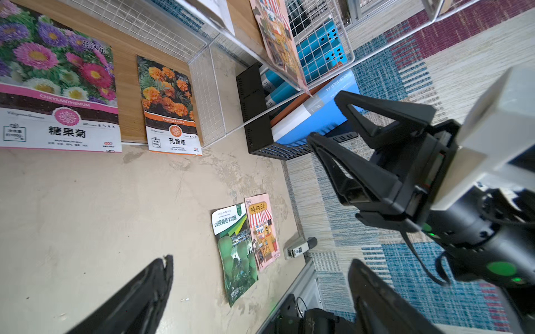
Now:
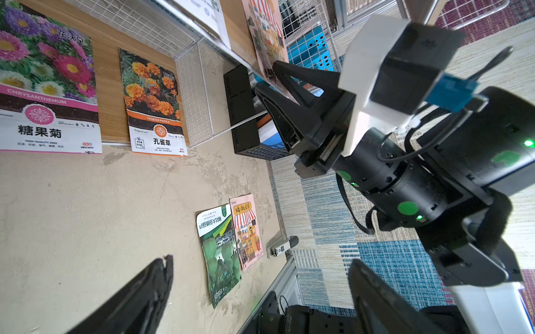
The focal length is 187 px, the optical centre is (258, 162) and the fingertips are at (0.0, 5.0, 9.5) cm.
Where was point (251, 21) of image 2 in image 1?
[257, 10]
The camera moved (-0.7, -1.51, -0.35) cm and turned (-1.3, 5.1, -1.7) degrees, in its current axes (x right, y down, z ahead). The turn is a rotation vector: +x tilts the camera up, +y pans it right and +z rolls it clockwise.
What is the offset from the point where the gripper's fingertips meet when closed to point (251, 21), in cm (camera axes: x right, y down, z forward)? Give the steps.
Match in image 1: (257, 10)
Lens distortion: small, but non-square pixels can throw off triangulation
Estimated depth: about 19.5 cm
Right of the camera: about -0.7 cm
Down from the camera: about -13.8 cm
Offset = (right, down, depth) - fingertips = (-0.7, -13.8, 19.5) - (0.0, 5.0, 9.5) = (-0.7, -18.8, 10.0) cm
Would closing now pinch that exact spot? no
